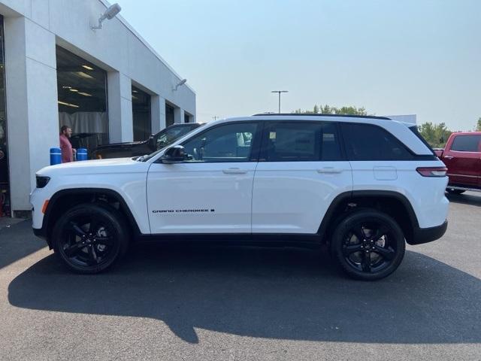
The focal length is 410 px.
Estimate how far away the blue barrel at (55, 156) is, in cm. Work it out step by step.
Edges: (55, 147), (55, 164)
Real span ≈ 35.6 cm
Span in the image = 164 - 147 = 17 px
Depth = focal length * real span / span in the image = 410 * 35.6 / 17 = 858.6 cm
